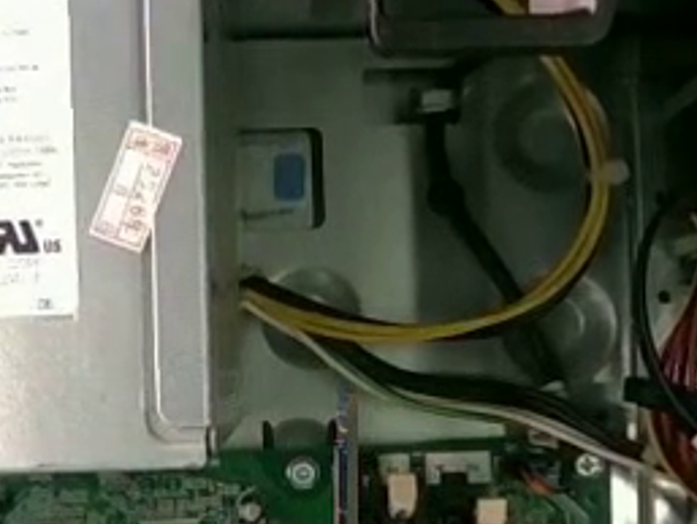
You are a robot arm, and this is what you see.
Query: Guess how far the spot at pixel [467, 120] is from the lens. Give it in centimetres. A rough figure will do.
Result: Around 29 centimetres.
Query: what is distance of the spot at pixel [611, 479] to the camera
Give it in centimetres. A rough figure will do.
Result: The camera is 28 centimetres from the spot at pixel [611, 479].
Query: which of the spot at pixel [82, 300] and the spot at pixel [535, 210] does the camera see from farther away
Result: The spot at pixel [535, 210] is the more distant one.
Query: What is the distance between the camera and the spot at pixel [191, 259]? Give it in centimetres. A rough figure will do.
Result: Around 13 centimetres.
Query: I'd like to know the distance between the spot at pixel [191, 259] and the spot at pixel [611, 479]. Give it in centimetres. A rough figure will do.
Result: 18 centimetres
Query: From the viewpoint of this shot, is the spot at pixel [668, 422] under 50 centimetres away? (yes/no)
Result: yes
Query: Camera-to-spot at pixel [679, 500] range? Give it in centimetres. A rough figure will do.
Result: The depth is 28 centimetres.
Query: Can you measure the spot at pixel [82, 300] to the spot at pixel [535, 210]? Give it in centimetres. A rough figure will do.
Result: Straight line: 18 centimetres.
